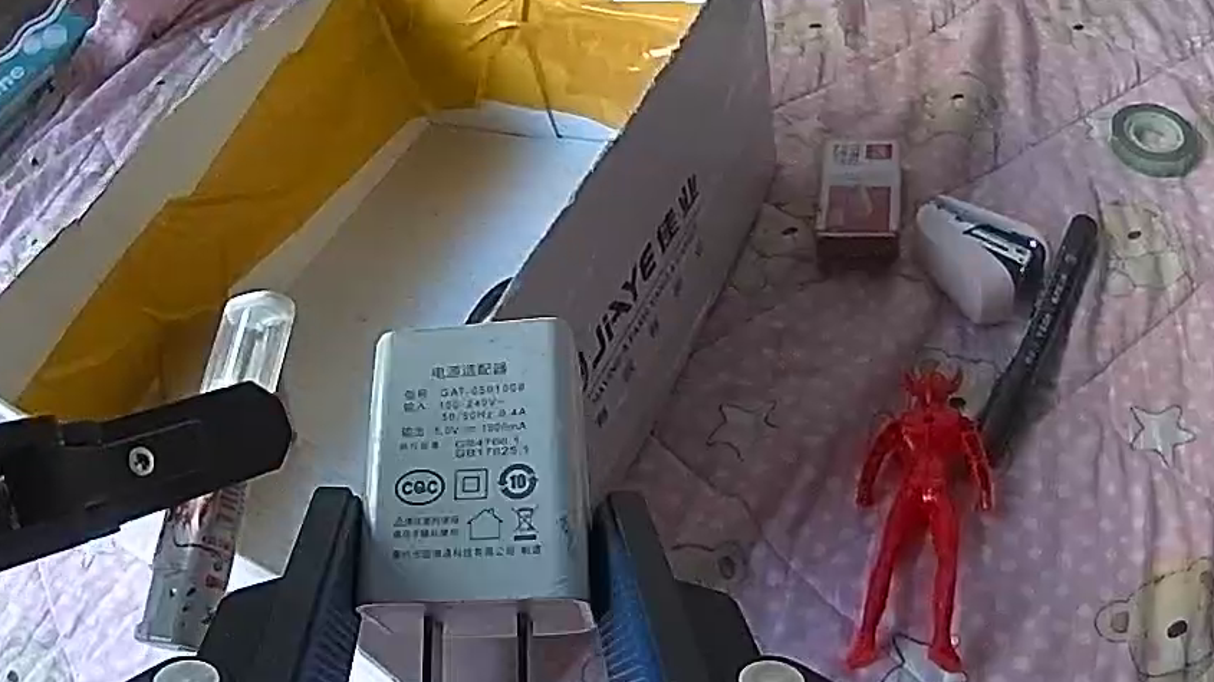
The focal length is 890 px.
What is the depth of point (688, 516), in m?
0.304
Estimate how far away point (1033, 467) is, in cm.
26.9
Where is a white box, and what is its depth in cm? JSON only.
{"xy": [550, 125], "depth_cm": 48.3}
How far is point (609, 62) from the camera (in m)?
0.429
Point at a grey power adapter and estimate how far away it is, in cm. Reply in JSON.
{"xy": [479, 430], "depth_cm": 11.9}
